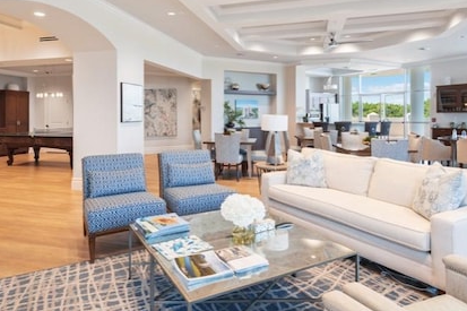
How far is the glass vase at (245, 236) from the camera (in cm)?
243.8
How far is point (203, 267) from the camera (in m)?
1.910
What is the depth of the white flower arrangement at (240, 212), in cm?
239.5
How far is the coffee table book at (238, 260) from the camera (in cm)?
207.0
